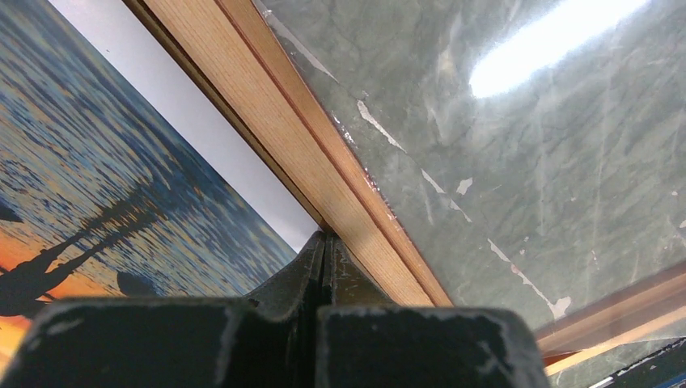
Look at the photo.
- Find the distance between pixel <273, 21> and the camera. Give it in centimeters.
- about 10.5 cm
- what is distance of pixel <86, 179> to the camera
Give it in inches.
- about 4.8 in
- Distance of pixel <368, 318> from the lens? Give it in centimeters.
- about 3.3 cm
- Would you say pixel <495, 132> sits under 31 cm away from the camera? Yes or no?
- yes
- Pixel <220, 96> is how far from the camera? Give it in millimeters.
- about 112 mm
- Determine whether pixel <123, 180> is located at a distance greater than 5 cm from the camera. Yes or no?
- yes
